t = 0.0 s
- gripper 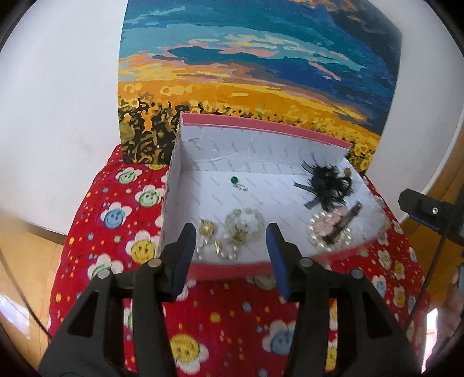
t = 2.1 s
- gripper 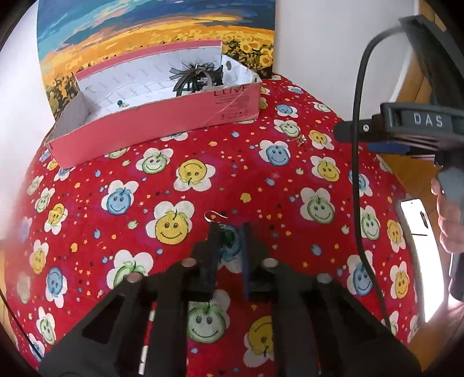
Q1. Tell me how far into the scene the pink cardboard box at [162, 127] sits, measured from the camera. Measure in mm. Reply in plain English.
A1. From the viewpoint of this photo, the pink cardboard box at [162, 127] is 178 millimetres away.

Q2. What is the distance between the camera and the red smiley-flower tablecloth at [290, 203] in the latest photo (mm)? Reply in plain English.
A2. The camera sees the red smiley-flower tablecloth at [290, 203] in the latest photo at a depth of 142 millimetres.

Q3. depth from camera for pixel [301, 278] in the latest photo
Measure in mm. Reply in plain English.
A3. Pixel [301, 278] in the latest photo sits 68 millimetres from the camera.

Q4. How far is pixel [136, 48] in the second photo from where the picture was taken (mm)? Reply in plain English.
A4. In camera coordinates, pixel [136, 48] in the second photo has a depth of 212 millimetres.

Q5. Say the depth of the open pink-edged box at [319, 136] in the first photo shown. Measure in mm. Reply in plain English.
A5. The camera's distance to the open pink-edged box at [319, 136] in the first photo shown comes out to 235 millimetres.

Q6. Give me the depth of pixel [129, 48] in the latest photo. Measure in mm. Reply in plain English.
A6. Pixel [129, 48] in the latest photo has a depth from the camera of 206 millimetres.

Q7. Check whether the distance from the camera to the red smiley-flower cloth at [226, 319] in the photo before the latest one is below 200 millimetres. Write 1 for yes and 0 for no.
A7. 1

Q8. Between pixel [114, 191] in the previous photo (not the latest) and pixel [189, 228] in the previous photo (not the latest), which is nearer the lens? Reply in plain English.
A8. Of pixel [189, 228] in the previous photo (not the latest) and pixel [114, 191] in the previous photo (not the latest), the camera is closer to pixel [189, 228] in the previous photo (not the latest).

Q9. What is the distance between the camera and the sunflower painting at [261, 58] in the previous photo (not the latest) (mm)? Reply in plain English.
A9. Relative to the camera, the sunflower painting at [261, 58] in the previous photo (not the latest) sits at a depth of 185 millimetres.

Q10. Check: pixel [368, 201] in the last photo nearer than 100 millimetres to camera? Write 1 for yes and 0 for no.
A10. 0

